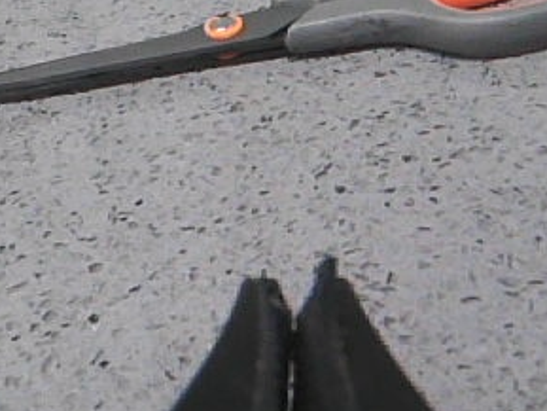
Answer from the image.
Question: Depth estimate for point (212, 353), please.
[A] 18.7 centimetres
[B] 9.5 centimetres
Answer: B

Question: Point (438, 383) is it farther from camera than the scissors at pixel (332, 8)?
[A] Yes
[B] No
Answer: B

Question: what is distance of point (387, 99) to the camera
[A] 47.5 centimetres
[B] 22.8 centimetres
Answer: B

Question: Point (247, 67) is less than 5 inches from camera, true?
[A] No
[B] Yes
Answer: A

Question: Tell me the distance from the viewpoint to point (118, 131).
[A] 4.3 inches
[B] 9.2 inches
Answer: B

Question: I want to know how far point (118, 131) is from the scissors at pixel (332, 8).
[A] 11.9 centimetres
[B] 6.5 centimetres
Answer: B

